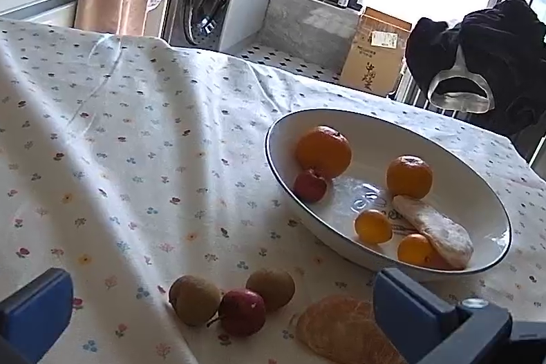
1. I'm curious how wide the small red fruit near (x=243, y=312) is. (in millimetres) Roughly is fine. Answer in a sentence.
A gripper closing on the small red fruit near (x=243, y=312) needs an opening of about 25 mm.
2. Pick the nearer of the small red fruit near (x=243, y=312) and the white bowl near (x=287, y=134). Answer in a sentence.
The small red fruit near (x=243, y=312) and the white bowl near (x=287, y=134) differ in depth, and the closer of them is the small red fruit.
